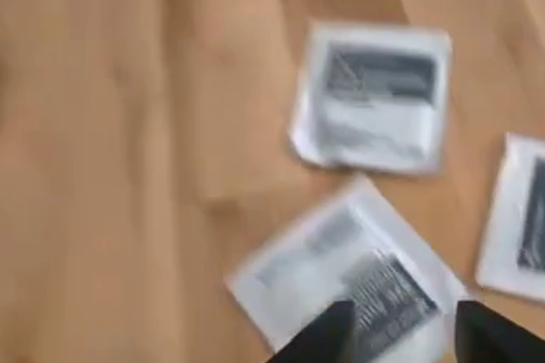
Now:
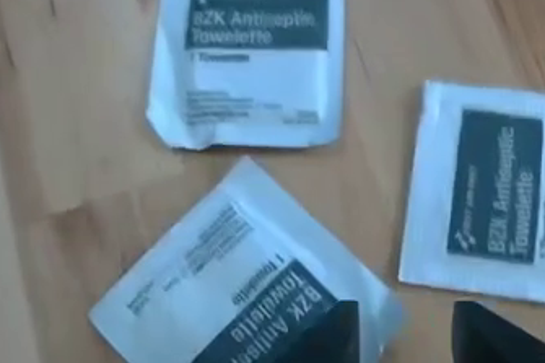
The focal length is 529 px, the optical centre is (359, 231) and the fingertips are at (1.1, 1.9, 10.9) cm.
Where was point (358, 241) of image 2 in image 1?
[445, 249]
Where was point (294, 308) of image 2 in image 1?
[391, 294]
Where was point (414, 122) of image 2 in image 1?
[496, 164]
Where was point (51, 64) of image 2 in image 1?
[219, 94]
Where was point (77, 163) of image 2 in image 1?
[229, 166]
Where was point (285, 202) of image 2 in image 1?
[390, 212]
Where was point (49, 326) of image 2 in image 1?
[193, 287]
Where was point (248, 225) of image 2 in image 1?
[359, 226]
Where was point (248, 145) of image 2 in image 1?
[365, 167]
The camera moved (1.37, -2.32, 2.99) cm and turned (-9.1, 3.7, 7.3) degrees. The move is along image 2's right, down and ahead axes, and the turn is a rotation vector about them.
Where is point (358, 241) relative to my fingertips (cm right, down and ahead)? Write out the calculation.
Same point in image 1: (445, 249)
Lens distortion: small
With the camera's turn undone = (445, 249) rotated by (9.1, -3.7, -7.3) degrees = (407, 156)
Shift in y = 156 - 241 = -85 px
Pixels from centre = 156 - 231 = -75 px
Depth = (focal length * move down - pixels from centre * move ahead) / shift = (529 * (-2.32) - (-75) * 2.99) / (-85) = (-1227.28 - (-224.25)) / (-85) = -1003.03 / (-85) = 11.8 cm
Right of the camera = (x - centre x) * depth / focal length = (358 - 359) * 11.8 / 529 = 0.0 cm
Down from the camera = (y - centre y) * depth / focal length = (241 - 231) * 11.8 / 529 = 0.2 cm
Offset = (right, down, depth) - fingertips = (0.0, 0.2, 11.8) - (1.1, 1.9, 10.9) = (-1.1, -1.7, 0.9) cm
Between the fingers? maybe
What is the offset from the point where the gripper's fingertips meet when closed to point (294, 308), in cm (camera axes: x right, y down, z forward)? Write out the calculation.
Same point in image 1: (391, 294)
Lens distortion: small
With the camera's turn undone = (391, 294) rotated by (9.1, -3.7, -7.3) degrees = (359, 207)
Shift in y = 207 - 308 = -101 px
Pixels from centre = 207 - 231 = -24 px
Depth = (focal length * move down - pixels from centre * move ahead) / shift = (529 * (-2.32) - (-24) * 2.99) / (-101) = (-1227.28 - (-71.76)) / (-101) = -1155.52 / (-101) = 11.4 cm
Right of the camera = (x - centre x) * depth / focal length = (294 - 359) * 11.4 / 529 = -1.4 cm
Down from the camera = (y - centre y) * depth / focal length = (308 - 231) * 11.4 / 529 = 1.7 cm
Offset = (right, down, depth) - fingertips = (-1.4, 1.7, 11.4) - (1.1, 1.9, 10.9) = (-2.5, -0.2, 0.5) cm
Between the fingers? maybe
